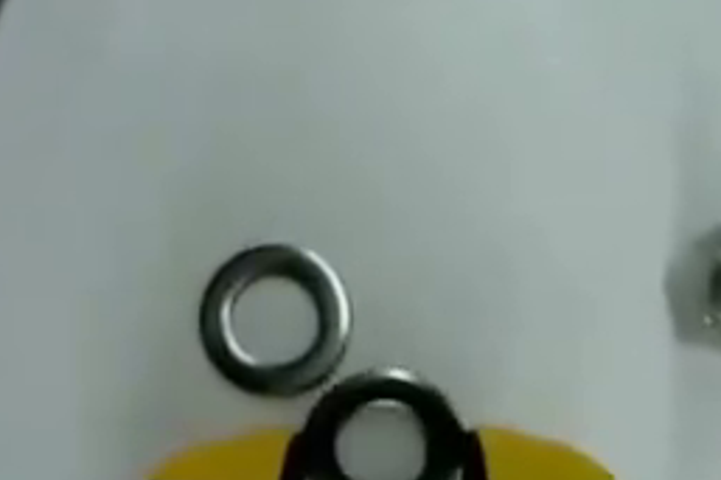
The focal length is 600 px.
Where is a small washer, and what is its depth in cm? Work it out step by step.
Pixel: (273, 259)
Edge pixels: (200, 321), (349, 321)
Apparent span = 349 − 200 = 149 px
Actual span ≈ 3.5 cm
Distance = focal length × actual span ÷ apparent span = 600 × 3.5 ÷ 149 = 14.1 cm
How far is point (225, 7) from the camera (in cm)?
16.3
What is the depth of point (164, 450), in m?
0.122
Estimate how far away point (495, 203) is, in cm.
14.2
